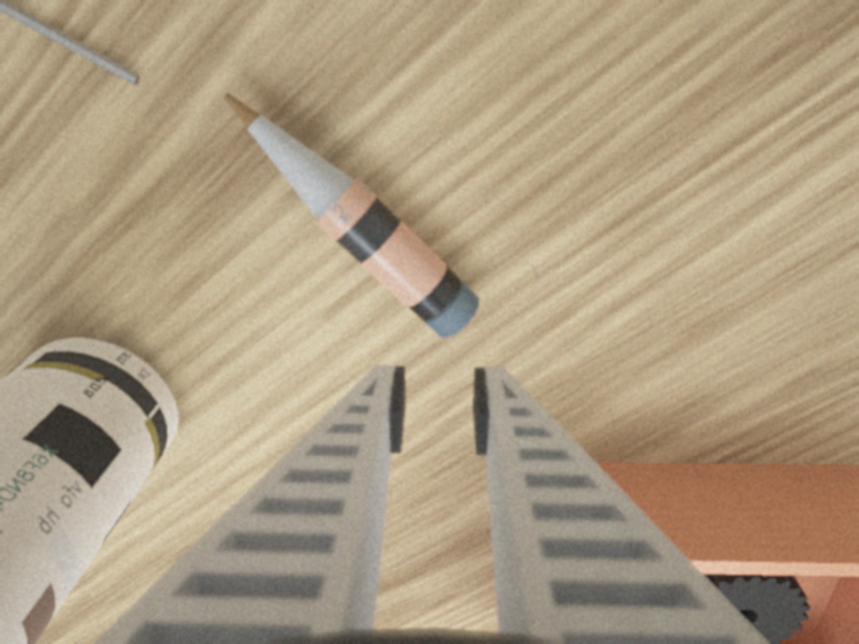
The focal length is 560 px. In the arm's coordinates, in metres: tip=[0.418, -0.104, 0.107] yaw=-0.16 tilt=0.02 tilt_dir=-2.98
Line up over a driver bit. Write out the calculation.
Driver bit: pixel (69, 42)
Where the gripper would land: (442, 323)
Error right in the image ≈ -0.097 m
Error up in the image ≈ 0.072 m
Image right, in the arm's axes = (cos(yaw), sin(yaw)) = (cos(-0.16), sin(-0.16)) = (0.987, -0.159)
Image up, in the arm's axes = (-sin(yaw), cos(yaw)) = (0.159, 0.987)
Move = error right × image right + error up × image up = -0.097 × (0.987, -0.159) + 0.072 × (0.159, 0.987) = (-0.084, 0.086) m
Target = tip + move = (0.418, -0.104) + (-0.084, 0.086) = (0.334, -0.018) m
Distance to move = √((-0.084)² + 0.086²) = 0.120 m
Lined up before the move (within 0.02 m)? 0.120 ≥ 0.02, so no
